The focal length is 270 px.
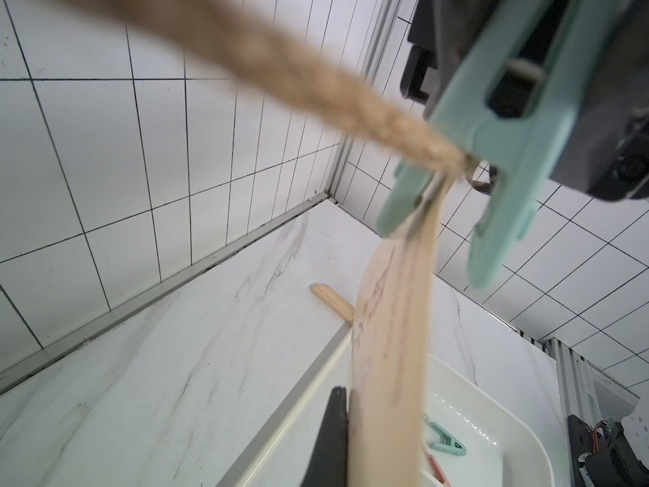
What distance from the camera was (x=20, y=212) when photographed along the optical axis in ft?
0.92

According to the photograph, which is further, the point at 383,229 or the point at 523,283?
the point at 523,283

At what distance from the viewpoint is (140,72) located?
29.1 centimetres

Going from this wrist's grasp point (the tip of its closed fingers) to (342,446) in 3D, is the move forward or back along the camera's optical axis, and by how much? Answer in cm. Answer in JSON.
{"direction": "back", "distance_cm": 3.4}

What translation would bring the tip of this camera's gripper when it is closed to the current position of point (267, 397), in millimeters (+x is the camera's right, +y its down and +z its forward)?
(-85, 151, 293)

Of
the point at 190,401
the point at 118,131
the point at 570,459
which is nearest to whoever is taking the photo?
the point at 118,131

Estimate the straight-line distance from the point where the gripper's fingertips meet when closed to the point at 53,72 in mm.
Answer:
333

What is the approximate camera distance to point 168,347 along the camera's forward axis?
396mm

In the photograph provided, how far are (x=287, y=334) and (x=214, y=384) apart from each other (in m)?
0.12

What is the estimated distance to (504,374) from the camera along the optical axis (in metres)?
0.53

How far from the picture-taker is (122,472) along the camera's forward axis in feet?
0.99

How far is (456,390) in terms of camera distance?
1.427 ft

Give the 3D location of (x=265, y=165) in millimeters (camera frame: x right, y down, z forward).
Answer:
(-109, -138, 523)

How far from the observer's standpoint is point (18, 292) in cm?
31.8

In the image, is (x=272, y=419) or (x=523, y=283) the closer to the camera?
(x=272, y=419)

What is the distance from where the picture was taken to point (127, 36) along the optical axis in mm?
268

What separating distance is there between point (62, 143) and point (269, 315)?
32.5 centimetres

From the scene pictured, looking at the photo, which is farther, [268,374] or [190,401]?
[268,374]

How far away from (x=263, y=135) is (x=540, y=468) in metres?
0.64

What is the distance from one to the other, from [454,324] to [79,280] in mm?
646

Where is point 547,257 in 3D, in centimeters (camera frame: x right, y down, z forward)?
(50.2, 2.8, 58.1)

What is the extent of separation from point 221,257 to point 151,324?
0.517 feet

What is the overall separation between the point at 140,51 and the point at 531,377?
0.80 metres

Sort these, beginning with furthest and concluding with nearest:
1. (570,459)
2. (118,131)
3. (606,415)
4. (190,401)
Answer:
(606,415)
(570,459)
(190,401)
(118,131)

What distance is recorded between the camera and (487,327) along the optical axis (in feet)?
1.99

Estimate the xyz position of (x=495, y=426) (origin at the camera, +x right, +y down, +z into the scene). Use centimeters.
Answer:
(27.5, 27.5, 42.0)

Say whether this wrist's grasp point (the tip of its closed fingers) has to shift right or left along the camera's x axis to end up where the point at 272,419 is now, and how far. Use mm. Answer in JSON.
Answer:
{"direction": "left", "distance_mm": 74}
